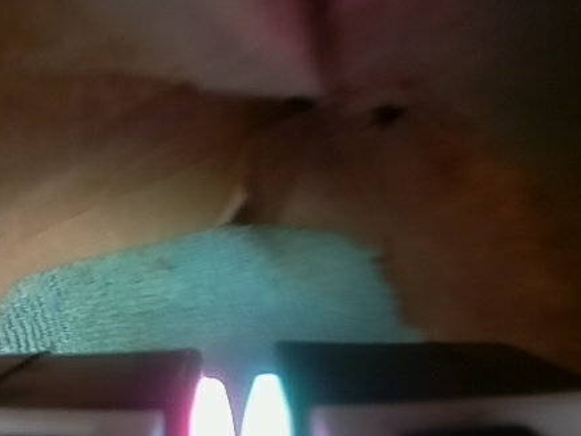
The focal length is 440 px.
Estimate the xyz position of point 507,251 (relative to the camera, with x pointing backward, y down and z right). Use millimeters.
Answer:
(-114, 8, 53)

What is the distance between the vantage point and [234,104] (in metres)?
0.122

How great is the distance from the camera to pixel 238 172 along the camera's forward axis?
0.118 metres

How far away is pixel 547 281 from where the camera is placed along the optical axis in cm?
11.2

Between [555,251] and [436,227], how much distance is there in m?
0.028

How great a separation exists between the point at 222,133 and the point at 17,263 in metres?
0.066

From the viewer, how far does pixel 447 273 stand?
11.7cm

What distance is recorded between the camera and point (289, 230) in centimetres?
11.5

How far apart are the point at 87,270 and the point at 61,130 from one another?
37mm

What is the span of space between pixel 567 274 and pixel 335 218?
5.7 centimetres

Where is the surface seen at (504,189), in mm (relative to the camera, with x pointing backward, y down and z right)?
(-113, -7, 52)

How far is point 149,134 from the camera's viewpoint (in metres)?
0.116

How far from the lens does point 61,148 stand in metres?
0.109

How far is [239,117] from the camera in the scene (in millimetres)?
122

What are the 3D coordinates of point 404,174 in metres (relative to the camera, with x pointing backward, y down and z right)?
(-0.118, -0.011, 0.029)

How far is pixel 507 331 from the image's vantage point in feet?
0.373
